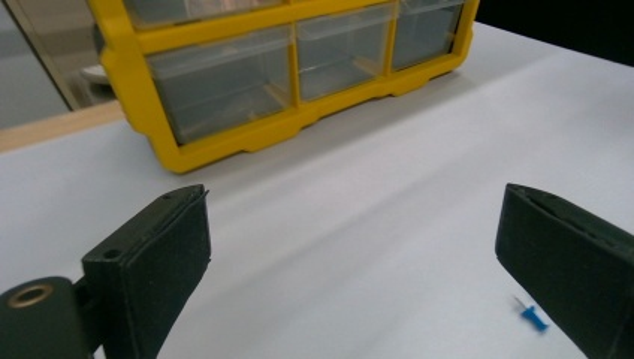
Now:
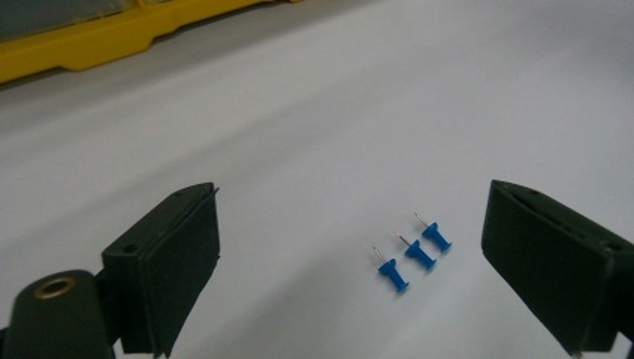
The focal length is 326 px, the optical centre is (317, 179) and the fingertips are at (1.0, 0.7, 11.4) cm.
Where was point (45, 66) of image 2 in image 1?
[234, 150]
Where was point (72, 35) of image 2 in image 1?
[251, 130]
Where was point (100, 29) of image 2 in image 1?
[269, 125]
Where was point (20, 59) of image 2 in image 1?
[223, 146]
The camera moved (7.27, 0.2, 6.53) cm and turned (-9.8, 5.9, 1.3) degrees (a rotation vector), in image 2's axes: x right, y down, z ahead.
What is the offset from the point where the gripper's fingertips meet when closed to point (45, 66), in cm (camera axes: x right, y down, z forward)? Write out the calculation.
Match in image 1: (234, 150)
Lens distortion: small
Corrected for the turn = (234, 150) rotated by (9.8, -5.9, -1.3) degrees = (193, 93)
Shift in x = 193 - 45 = 148 px
Pixels from centre = 193 - 317 = -124 px
Depth = (focal length * move right - pixels from centre * move ahead) / shift = (326 * 7.27 - (-124) * 6.53) / 148 = (2370.02 - (-809.72)) / 148 = 3179.74 / 148 = 21.5 cm
Right of the camera ~ -18.2 cm
Down from the camera ~ -7.5 cm
From the fingertips = (right, down, depth) - fingertips = (-18.2, -7.5, 21.5) - (1.0, 0.7, 11.4) = (-19.2, -8.2, 10.1) cm
Between the fingers? no
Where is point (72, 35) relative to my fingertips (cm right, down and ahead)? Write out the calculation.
Match in image 1: (251, 130)
Lens distortion: small
Corrected for the turn = (251, 130) rotated by (9.8, -5.9, -1.3) degrees = (210, 71)
Shift in x = 210 - 72 = 138 px
Pixels from centre = 210 - 317 = -107 px
Depth = (focal length * move right - pixels from centre * move ahead) / shift = (326 * 7.27 - (-107) * 6.53) / 138 = (2370.02 - (-698.71)) / 138 = 3068.73 / 138 = 22.2 cm
Right of the camera ~ -16.9 cm
Down from the camera ~ -10.0 cm
From the fingertips = (right, down, depth) - fingertips = (-16.9, -10.0, 22.2) - (1.0, 0.7, 11.4) = (-17.9, -10.7, 10.8) cm
Between the fingers? no
